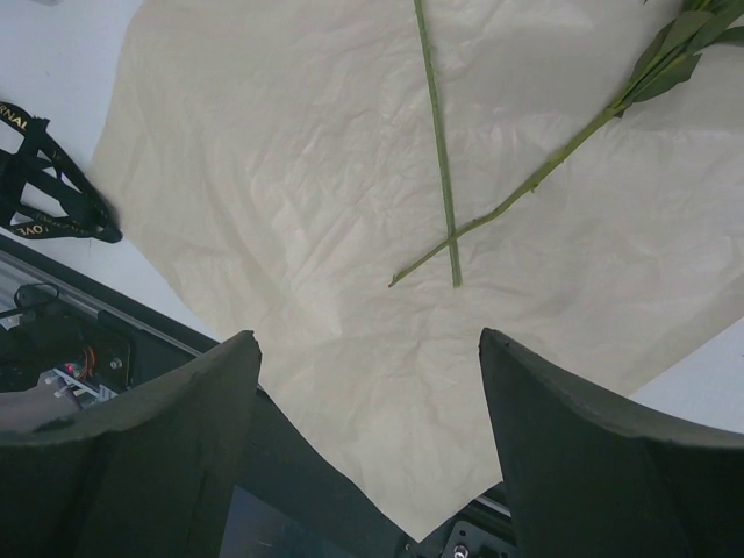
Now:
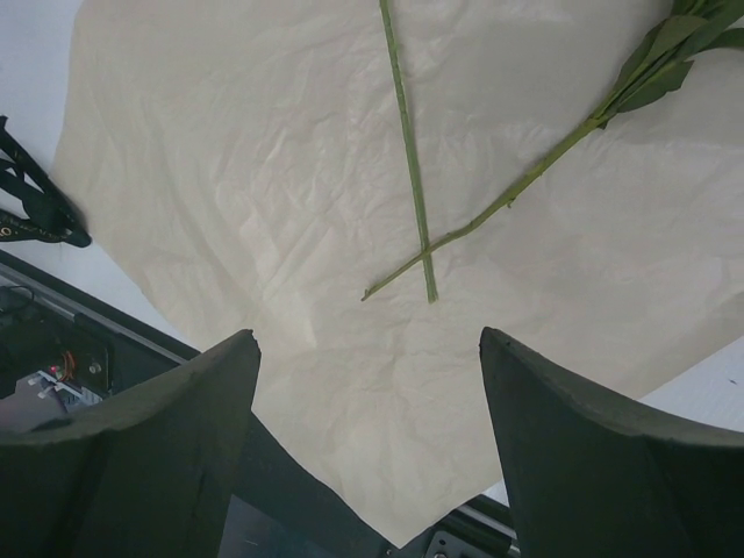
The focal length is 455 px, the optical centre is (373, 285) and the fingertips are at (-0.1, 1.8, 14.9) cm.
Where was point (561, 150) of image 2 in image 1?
[582, 138]
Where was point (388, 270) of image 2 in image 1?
[415, 257]
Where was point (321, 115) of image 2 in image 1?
[356, 111]
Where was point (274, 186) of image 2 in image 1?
[308, 178]
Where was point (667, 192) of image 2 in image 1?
[680, 175]
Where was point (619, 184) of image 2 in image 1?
[635, 169]
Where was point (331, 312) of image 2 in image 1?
[358, 300]
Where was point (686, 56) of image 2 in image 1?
[694, 50]
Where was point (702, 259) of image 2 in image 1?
[713, 238]
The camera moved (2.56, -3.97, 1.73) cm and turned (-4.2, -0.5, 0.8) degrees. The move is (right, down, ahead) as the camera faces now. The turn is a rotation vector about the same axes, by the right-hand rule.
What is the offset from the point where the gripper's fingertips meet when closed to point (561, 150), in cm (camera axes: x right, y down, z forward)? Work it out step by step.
Match in image 1: (582, 138)
Lens distortion: small
Without the rotation = (582, 138) rotated by (4.2, 0.5, -0.8) degrees = (590, 96)
Shift in y = 96 - 150 = -54 px
Pixels from centre = 96 - 285 = -189 px
Depth = (focal length * move down - pixels from centre * move ahead) / shift = (455 * (-3.97) - (-189) * 1.73) / (-54) = (-1806.35 - (-326.97)) / (-54) = -1479.38 / (-54) = 27.4 cm
Right of the camera = (x - centre x) * depth / focal length = (561 - 373) * 27.4 / 455 = 11.3 cm
Down from the camera = (y - centre y) * depth / focal length = (150 - 285) * 27.4 / 455 = -8.1 cm
Offset = (right, down, depth) - fingertips = (11.3, -8.1, 27.4) - (-0.1, 1.8, 14.9) = (11.4, -9.9, 12.5) cm
Between the fingers? no
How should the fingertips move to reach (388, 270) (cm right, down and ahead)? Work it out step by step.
Match in image 1: (415, 257)
Lens distortion: small
Without the rotation = (415, 257) rotated by (4.2, 0.5, -0.8) degrees = (419, 223)
Shift in y = 223 - 270 = -47 px
Pixels from centre = 223 - 285 = -62 px
Depth = (focal length * move down - pixels from centre * move ahead) / shift = (455 * (-3.97) - (-62) * 1.73) / (-47) = (-1806.35 - (-107.26)) / (-47) = -1699.09 / (-47) = 36.2 cm
Right of the camera = (x - centre x) * depth / focal length = (388 - 373) * 36.2 / 455 = 1.2 cm
Down from the camera = (y - centre y) * depth / focal length = (270 - 285) * 36.2 / 455 = -1.2 cm
Offset = (right, down, depth) - fingertips = (1.2, -1.2, 36.2) - (-0.1, 1.8, 14.9) = (1.3, -3.0, 21.3) cm
Between the fingers? no
